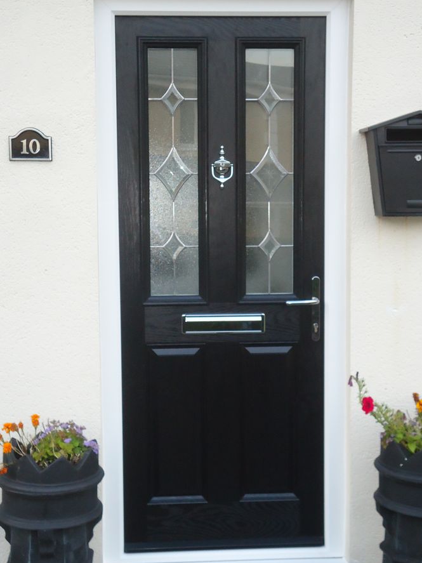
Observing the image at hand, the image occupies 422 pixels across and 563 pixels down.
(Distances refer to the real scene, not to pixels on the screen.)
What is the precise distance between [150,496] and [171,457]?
206mm

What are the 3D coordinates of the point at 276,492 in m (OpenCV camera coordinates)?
(0.30, 0.98, 3.28)

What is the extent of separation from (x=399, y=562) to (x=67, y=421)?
1.46m

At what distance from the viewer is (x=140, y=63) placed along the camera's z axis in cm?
306

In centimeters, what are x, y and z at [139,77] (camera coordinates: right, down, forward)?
(-31, -89, 306)

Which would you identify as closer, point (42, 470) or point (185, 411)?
point (42, 470)

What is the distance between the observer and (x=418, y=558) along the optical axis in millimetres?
2737

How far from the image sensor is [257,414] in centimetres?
324

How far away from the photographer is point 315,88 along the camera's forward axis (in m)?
3.11

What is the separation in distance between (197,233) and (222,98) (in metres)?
0.61

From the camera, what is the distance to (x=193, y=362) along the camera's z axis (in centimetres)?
319

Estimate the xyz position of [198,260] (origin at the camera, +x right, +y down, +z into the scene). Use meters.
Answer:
(-0.06, -0.09, 3.19)

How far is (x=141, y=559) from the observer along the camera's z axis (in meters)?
3.20

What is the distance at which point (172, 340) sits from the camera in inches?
125

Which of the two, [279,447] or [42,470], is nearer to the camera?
[42,470]

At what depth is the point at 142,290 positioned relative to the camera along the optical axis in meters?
3.15

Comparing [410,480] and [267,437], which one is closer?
[410,480]

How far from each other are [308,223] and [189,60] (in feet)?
2.92

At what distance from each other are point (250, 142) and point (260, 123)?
10 cm

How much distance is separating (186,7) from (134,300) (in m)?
1.28

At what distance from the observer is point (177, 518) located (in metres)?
3.25
